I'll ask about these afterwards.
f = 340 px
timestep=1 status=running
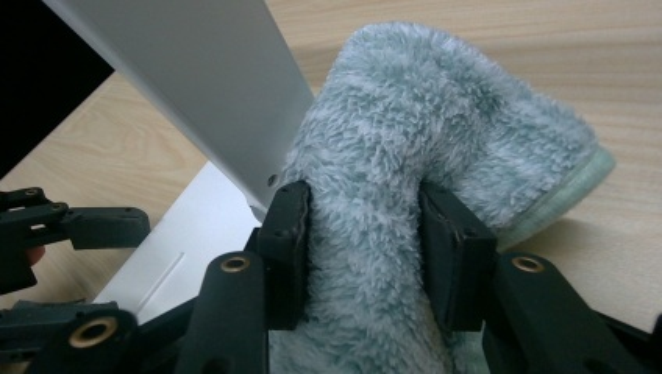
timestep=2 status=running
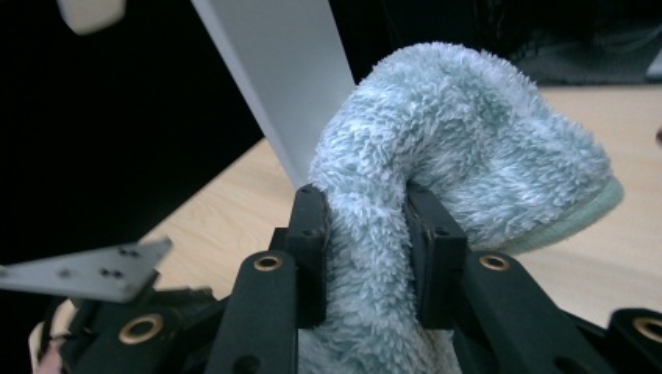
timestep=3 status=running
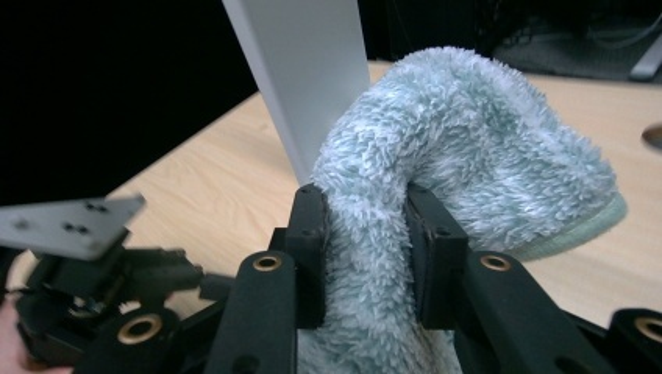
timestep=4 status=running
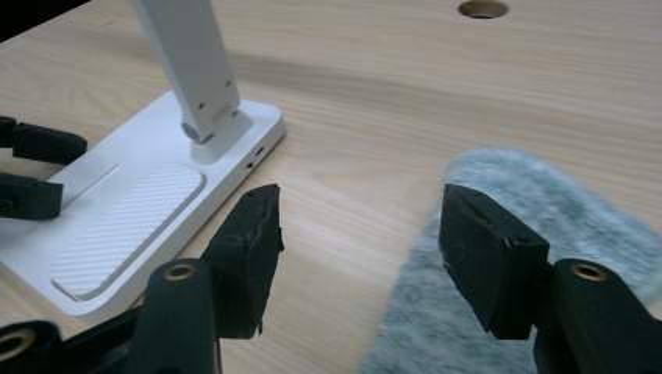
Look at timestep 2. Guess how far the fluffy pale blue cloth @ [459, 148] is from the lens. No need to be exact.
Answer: 11 centimeters
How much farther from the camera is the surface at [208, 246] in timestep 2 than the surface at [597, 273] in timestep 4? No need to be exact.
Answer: 36 centimeters
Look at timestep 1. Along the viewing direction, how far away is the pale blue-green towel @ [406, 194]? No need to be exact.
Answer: 9 centimeters
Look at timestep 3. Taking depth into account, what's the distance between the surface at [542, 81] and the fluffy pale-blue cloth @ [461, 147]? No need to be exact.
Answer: 39 centimeters
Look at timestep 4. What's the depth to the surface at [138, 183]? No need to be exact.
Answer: 21 centimeters
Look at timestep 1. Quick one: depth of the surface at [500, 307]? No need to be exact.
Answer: 7 centimeters
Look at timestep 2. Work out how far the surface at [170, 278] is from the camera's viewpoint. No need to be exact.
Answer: 41 centimeters
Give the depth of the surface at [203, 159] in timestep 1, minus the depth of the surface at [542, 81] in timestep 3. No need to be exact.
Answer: -17 centimeters
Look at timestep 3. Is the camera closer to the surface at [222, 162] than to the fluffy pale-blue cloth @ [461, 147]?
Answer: no
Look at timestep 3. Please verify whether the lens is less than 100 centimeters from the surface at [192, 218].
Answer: yes
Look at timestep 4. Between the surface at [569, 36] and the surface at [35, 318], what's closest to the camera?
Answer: the surface at [35, 318]
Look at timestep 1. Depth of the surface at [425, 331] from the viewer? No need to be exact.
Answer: 8 centimeters
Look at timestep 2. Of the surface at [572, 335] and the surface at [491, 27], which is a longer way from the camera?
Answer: the surface at [491, 27]
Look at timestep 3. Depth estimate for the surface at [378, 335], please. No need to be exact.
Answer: 8 centimeters
